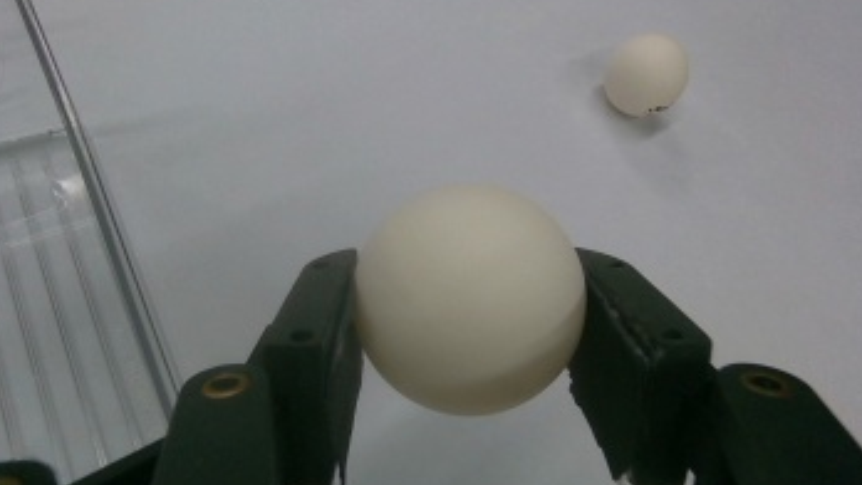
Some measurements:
Question: Any idea how wide the white ball at column 645, row 80 is in centimetres? Return JSON.
Answer: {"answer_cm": 3.7}

Question: Okay, the cream ping-pong ball at column 471, row 280 versus the white ball at column 645, row 80: which one's closer to the camera? Return JSON.
Answer: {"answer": "cream ping-pong ball"}

